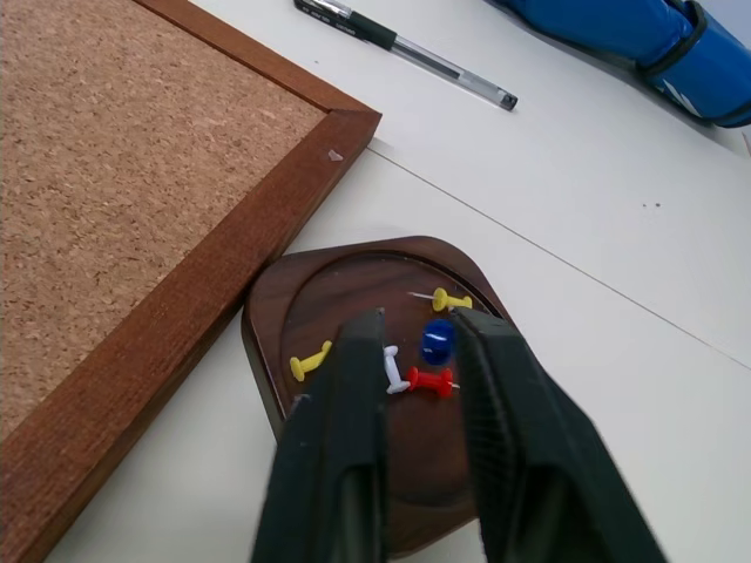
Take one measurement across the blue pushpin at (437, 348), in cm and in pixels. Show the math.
Actual size: about 1.6 cm
Endpoints: (437, 319), (437, 366)
Size in the image = 366 - 319 = 47 px
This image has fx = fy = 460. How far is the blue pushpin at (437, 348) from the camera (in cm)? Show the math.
Depth = focal length * actual size / size in the image = 460 * 1.6 / 47 = 15.7 cm
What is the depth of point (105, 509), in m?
0.099
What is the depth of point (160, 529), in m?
0.100
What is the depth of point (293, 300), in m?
0.137
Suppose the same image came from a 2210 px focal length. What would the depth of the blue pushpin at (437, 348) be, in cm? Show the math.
Depth = focal length * actual size / size in the image = 2210 * 1.6 / 47 = 75.2 cm
